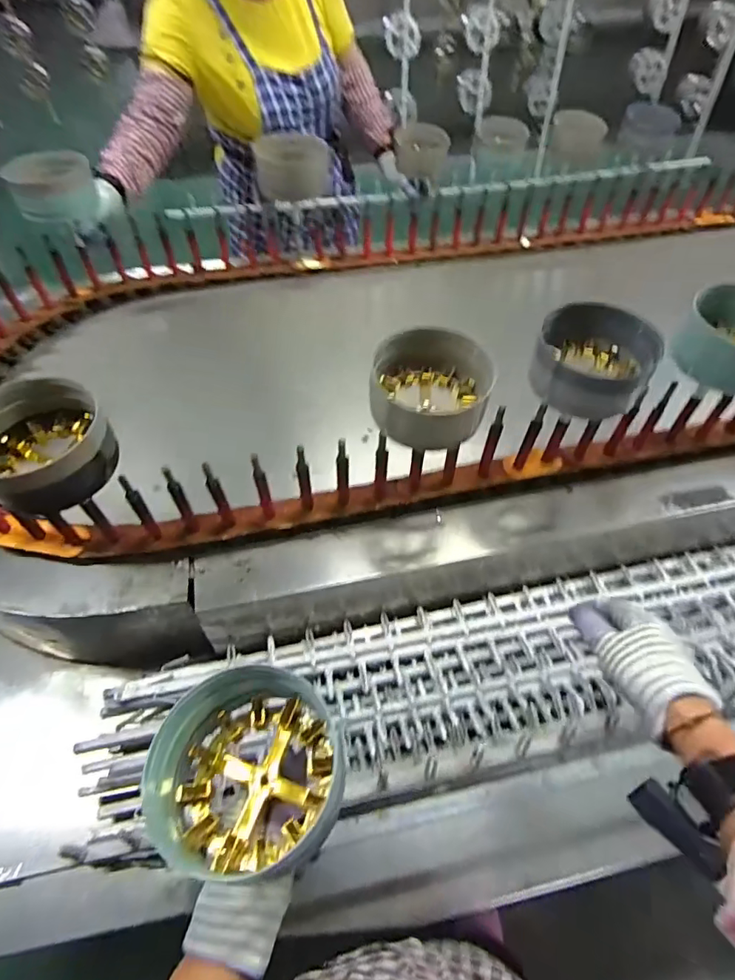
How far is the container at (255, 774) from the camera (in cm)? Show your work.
Endpoints: (240, 665), (240, 883)
Physical size ≈ 17.0 cm
Size in the image = 883 − 665 = 218 px
Focal length ≈ 510 px
Depth = focal length × physical size ÷ size in the image = 510 × 17.0 ÷ 218 = 39.8 cm
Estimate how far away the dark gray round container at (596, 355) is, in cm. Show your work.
Endpoints: (531, 357), (662, 357)
Physical size ≈ 16.6 cm
Size in the image = 662 − 531 = 131 px
Depth = focal length × physical size ÷ size in the image = 510 × 16.6 ÷ 131 = 64.6 cm
